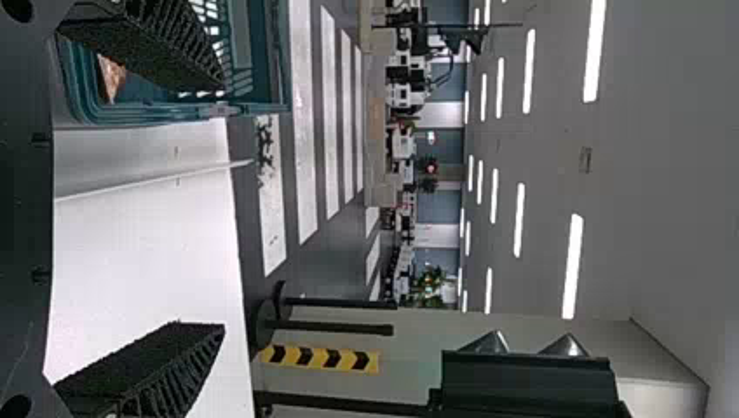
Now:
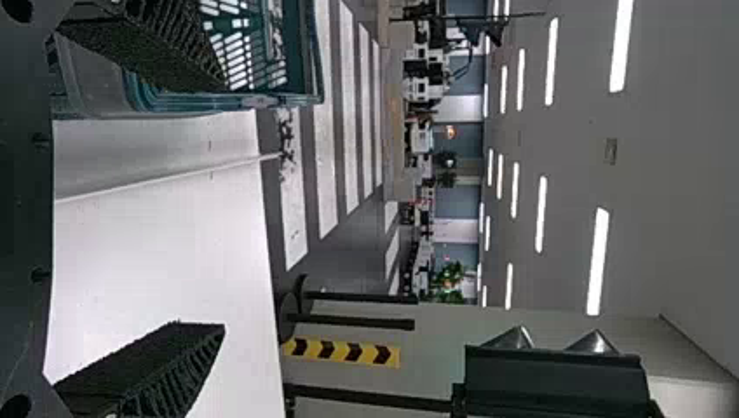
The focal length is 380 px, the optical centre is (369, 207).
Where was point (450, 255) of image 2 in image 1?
[431, 260]
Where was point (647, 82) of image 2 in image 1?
[618, 93]
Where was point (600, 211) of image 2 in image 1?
[575, 218]
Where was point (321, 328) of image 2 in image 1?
[300, 334]
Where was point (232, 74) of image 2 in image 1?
hidden
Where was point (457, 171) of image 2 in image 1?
[438, 177]
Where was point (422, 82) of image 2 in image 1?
[404, 89]
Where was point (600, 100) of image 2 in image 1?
[575, 109]
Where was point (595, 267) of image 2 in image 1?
[570, 272]
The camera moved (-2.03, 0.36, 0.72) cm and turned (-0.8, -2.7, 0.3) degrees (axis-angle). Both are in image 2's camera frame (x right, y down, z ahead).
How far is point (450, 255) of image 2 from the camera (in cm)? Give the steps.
Match in image 1: (431, 260)
Lens distortion: small
Corrected for the turn = (431, 260) rotated by (0.8, 2.7, -0.3) degrees = (450, 255)
Shift in x = 450 - 450 = 0 px, too small to triangulate
Estimated depth: about 1329.9 cm
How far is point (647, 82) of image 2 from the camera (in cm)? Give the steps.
Match in image 1: (618, 93)
Lens distortion: small
Corrected for the turn = (618, 93) rotated by (0.8, 2.7, -0.3) degrees = (645, 82)
Shift in x = 645 - 647 = -2 px, too small to triangulate
Estimated depth: about 310.7 cm
